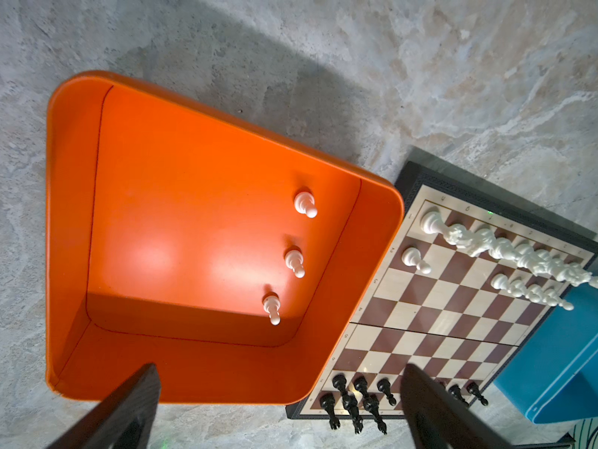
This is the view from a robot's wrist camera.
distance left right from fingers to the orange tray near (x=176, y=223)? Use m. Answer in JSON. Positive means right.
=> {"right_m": -0.07}
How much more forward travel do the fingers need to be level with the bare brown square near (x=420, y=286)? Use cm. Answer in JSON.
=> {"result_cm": 13}
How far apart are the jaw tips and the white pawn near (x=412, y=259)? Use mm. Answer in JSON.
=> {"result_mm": 170}
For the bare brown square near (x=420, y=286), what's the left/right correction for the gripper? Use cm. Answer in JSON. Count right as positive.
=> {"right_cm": 14}
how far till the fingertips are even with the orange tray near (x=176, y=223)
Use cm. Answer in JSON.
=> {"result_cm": 11}
